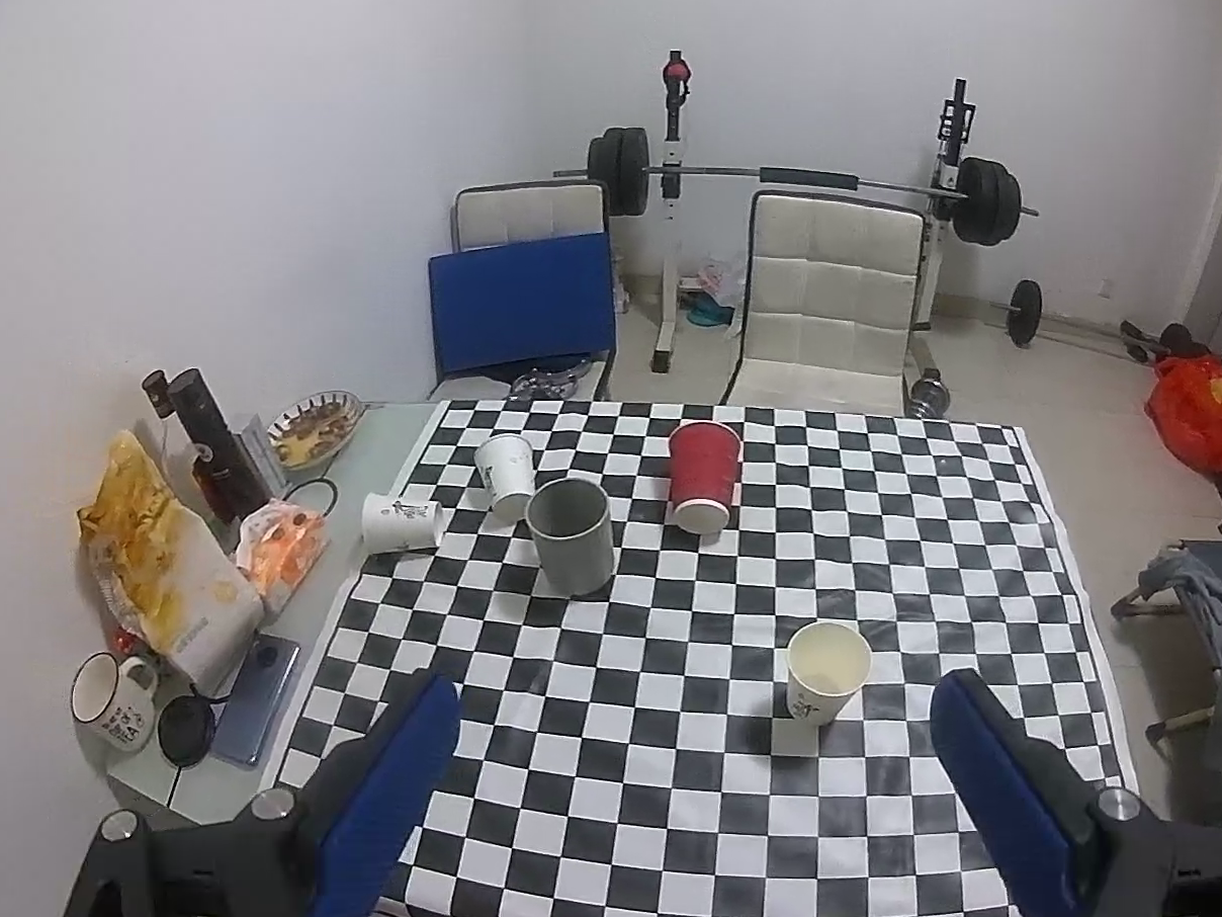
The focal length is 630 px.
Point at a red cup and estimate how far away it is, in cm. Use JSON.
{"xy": [705, 475], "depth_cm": 70.6}
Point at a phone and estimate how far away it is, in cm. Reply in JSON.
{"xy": [258, 702], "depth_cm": 50.9}
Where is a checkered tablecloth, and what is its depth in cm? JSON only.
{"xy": [688, 783], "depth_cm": 50.2}
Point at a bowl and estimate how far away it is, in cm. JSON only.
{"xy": [316, 429], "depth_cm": 82.2}
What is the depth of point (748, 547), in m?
0.700
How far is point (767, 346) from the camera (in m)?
1.562
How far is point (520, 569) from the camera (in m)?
0.670
